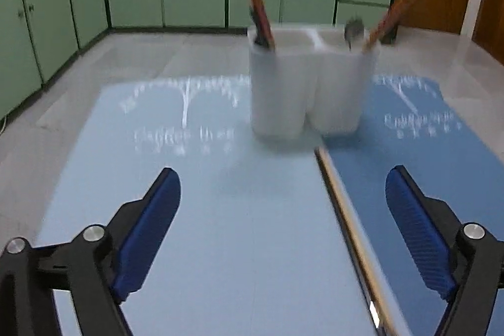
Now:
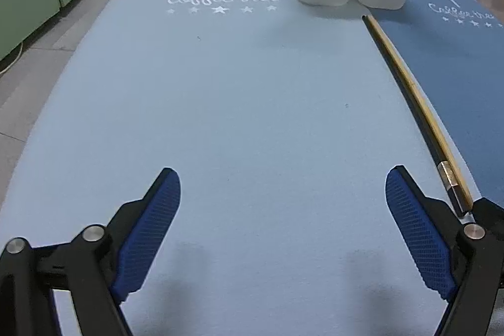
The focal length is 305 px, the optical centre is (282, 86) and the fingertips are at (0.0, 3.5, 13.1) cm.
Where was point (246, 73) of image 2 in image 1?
[204, 227]
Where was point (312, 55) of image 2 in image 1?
[262, 205]
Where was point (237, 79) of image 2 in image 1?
[196, 234]
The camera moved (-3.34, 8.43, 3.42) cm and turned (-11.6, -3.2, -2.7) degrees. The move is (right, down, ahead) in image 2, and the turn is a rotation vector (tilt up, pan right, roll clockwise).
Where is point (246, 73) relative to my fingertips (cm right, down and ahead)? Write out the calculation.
In image 1: (204, 227)
Lens distortion: too large to triangulate
Depth by eye ≈ 24.5 cm
Right of the camera = (x - centre x) * depth / focal length = (246 - 282) * 24.5 / 305 = -2.9 cm
Down from the camera = (y - centre y) * depth / focal length = (73 - 86) * 24.5 / 305 = -1.0 cm
From the fingertips = (right, down, depth) - fingertips = (-2.9, -1.0, 24.5) - (0.0, 3.5, 13.1) = (-2.9, -4.5, 11.4) cm
Between the fingers? no
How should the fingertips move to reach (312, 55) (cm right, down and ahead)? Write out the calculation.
In image 1: (262, 205)
Lens distortion: too large to triangulate
Depth by eye ≈ 27.0 cm
Right of the camera = (x - centre x) * depth / focal length = (312 - 282) * 27.0 / 305 = 2.7 cm
Down from the camera = (y - centre y) * depth / focal length = (55 - 86) * 27.0 / 305 = -2.7 cm
From the fingertips = (right, down, depth) - fingertips = (2.7, -2.7, 27.0) - (0.0, 3.5, 13.1) = (2.7, -6.2, 13.9) cm
Between the fingers? no
